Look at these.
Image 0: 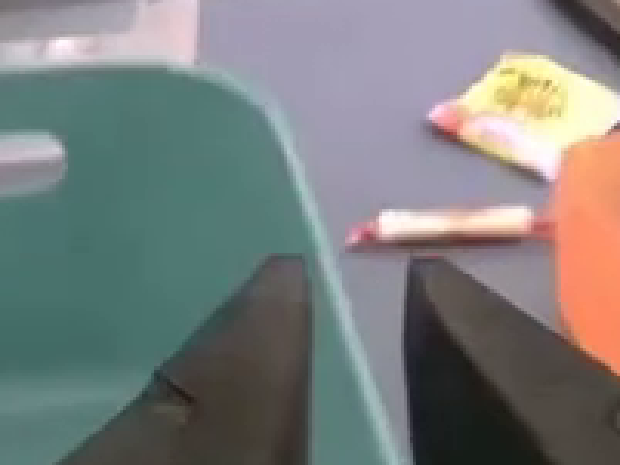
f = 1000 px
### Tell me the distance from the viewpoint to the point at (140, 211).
Maybe 0.315 m.

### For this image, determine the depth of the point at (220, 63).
I'd estimate 0.552 m.

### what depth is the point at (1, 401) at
Its depth is about 0.339 m.

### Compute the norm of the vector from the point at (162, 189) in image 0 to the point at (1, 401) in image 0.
About 0.095 m apart.

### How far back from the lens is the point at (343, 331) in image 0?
I'd say 0.205 m.

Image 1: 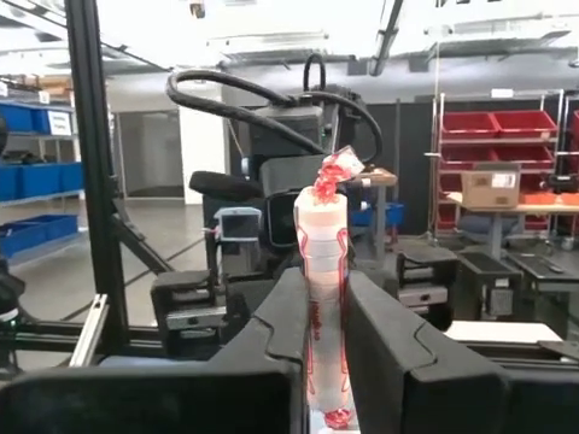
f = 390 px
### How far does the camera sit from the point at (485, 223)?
Estimated at 3.308 m.

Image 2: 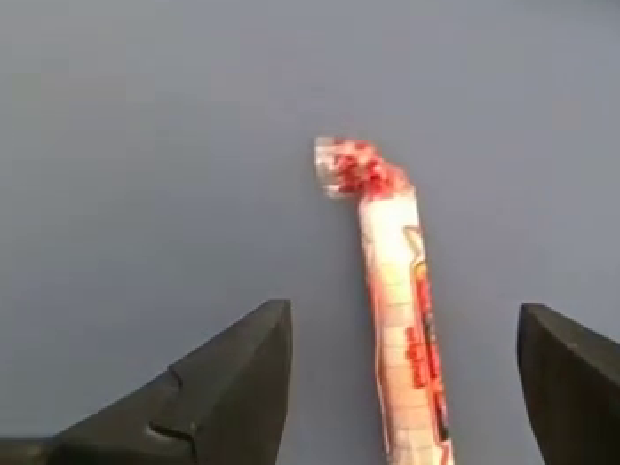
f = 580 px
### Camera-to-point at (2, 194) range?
It's about 0.111 m away.

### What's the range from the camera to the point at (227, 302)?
I'd say 0.120 m.

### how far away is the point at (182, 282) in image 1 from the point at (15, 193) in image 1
It comes to 3.672 m.

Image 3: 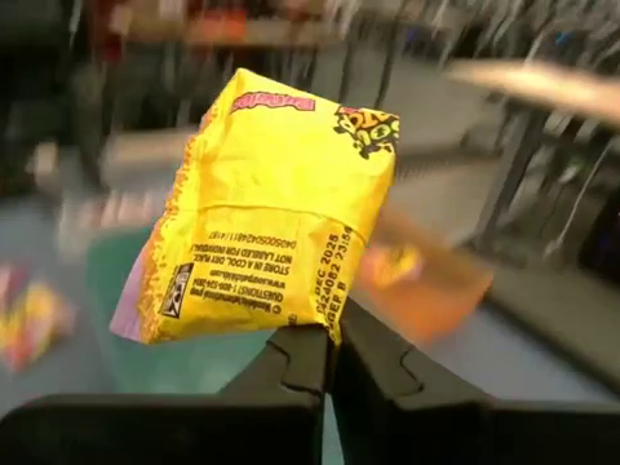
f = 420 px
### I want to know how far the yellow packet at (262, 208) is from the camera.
Roughly 0.093 m from the viewpoint.

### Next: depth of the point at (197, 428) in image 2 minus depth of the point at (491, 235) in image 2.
Depth difference is -0.071 m.

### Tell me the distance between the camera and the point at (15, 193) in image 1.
3.182 m or so.

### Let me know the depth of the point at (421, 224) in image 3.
Approximately 2.449 m.

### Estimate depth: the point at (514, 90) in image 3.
Looks like 1.786 m.

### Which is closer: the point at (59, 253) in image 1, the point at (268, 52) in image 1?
Should be the point at (59, 253) in image 1.

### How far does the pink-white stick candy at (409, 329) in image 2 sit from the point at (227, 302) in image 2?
~0.037 m

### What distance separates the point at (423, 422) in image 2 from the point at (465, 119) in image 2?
0.068 m or so.

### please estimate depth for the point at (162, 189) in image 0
It's roughly 0.310 m from the lens.

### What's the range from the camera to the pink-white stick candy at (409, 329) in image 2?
I'd estimate 0.114 m.

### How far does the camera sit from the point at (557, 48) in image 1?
I'd estimate 4.534 m.

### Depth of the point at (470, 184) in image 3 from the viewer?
3.015 m.

